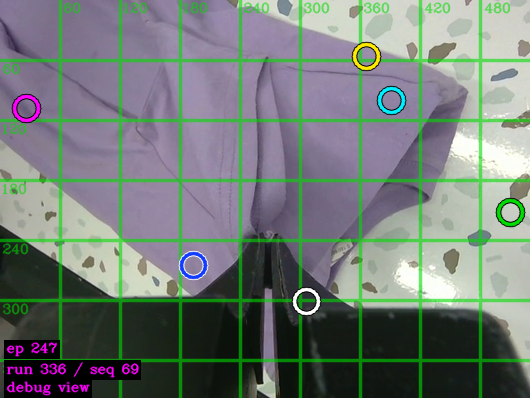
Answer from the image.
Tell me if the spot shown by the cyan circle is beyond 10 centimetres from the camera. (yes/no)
Yes
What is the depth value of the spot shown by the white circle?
Approximately 7.6 centimetres
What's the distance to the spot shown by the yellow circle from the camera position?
Approximately 24.2 centimetres
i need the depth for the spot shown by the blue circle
Approximately 31.5 centimetres
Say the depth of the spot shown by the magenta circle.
Approximately 35.7 centimetres
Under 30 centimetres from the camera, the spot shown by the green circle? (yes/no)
Yes
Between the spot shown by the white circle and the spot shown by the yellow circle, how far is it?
Approximately 22.2 centimetres
